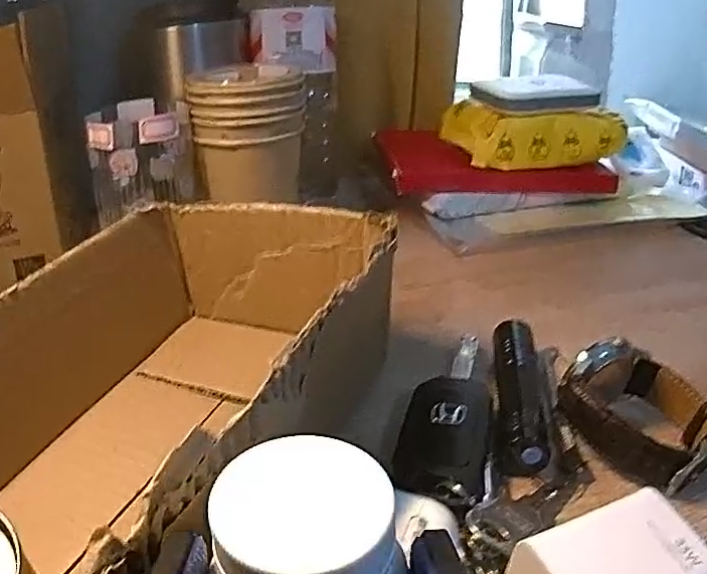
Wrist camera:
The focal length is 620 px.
[request] What distance is the surface at (x=665, y=284) from the camera at, in centimeters?
[reply] Estimated at 37.4 cm.
[request] camera to the surface at (x=533, y=355) distance pls
(in centimeters)
[reply] Around 27.7 cm.
[request] If you measured from the camera, would the surface at (x=463, y=323) or the surface at (x=440, y=426) be closer?
[reply] Looks like the surface at (x=440, y=426).
[request] Depth to the surface at (x=71, y=525), please. (in centimeters)
[reply] The depth is 19.9 cm.
[request] In three-dimensional space, how far apart are the surface at (x=533, y=355) and the surface at (x=603, y=496), in centimeters?
[reply] It's about 7.6 cm.
